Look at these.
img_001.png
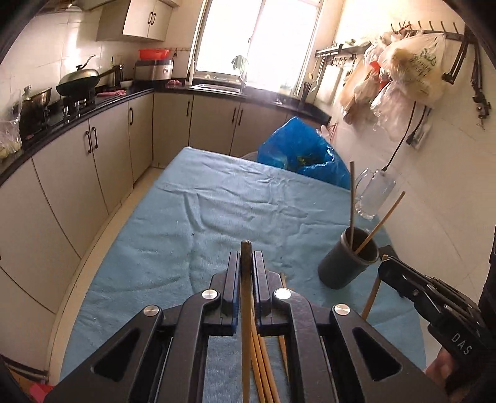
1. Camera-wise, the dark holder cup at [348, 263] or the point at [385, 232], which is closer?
the dark holder cup at [348, 263]
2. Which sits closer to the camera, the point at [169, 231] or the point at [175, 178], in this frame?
the point at [169, 231]
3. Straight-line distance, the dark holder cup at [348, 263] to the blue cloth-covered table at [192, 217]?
30.4 cm
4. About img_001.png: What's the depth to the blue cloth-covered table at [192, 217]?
37.4 cm
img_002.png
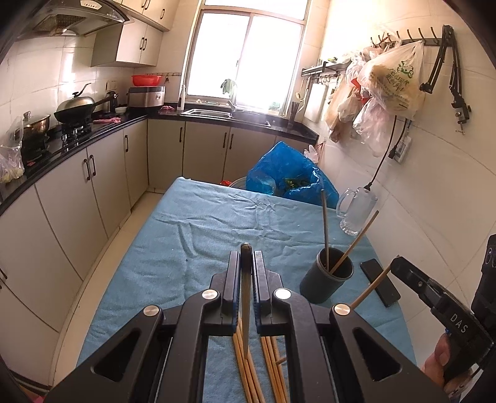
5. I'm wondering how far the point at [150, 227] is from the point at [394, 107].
87.6 cm
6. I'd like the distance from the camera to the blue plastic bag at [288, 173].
93.0 cm
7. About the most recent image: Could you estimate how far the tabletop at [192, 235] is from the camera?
44.4 cm
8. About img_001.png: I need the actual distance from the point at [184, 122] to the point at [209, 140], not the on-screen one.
25.8 cm
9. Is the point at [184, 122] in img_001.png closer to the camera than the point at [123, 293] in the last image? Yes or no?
no
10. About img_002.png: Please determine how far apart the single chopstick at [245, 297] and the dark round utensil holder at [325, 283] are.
25.9 cm
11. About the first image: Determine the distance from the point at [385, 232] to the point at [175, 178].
66.1 cm
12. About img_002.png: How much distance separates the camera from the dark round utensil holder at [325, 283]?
31.4 cm
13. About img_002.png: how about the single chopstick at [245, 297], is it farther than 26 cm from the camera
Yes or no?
no
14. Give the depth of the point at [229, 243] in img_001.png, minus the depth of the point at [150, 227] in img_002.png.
-7.8 cm
